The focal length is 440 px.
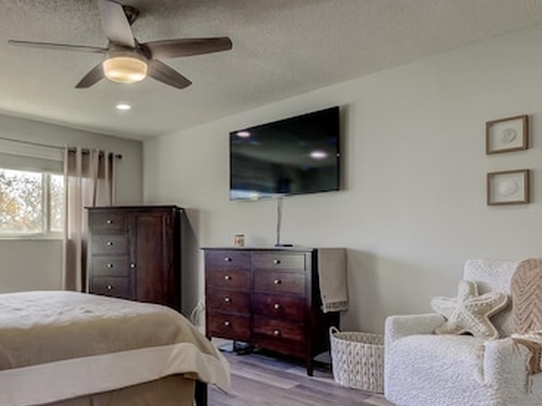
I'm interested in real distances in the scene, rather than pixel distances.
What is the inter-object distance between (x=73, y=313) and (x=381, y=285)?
246 centimetres

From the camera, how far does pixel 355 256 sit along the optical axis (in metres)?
3.85

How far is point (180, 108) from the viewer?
4440mm

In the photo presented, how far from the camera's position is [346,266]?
385cm

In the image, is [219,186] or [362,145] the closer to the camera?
[362,145]

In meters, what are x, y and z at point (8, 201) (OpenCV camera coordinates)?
(-2.86, -0.03, 4.38)

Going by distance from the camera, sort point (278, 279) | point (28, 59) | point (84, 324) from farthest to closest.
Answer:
point (278, 279) → point (28, 59) → point (84, 324)

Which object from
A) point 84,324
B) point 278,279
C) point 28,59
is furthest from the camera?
point 278,279

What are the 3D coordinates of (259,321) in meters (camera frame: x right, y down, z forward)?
(-0.12, 1.03, 3.80)

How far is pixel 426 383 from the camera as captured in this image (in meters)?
2.58

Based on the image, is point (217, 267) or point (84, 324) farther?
point (217, 267)

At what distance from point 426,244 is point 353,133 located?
1084 millimetres

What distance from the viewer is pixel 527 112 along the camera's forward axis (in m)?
3.19

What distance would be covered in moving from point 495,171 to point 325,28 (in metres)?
1.47

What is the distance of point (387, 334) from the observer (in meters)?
2.86

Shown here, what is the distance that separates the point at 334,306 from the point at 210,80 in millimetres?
2115

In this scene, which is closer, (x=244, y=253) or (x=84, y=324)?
(x=84, y=324)

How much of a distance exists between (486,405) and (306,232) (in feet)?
6.97

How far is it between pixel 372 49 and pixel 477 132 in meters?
0.91

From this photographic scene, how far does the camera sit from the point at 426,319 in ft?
9.74

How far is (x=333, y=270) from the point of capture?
12.0ft

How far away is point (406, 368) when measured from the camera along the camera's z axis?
8.85ft

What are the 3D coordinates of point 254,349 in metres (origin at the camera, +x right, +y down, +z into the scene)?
(-0.17, 1.45, 4.30)
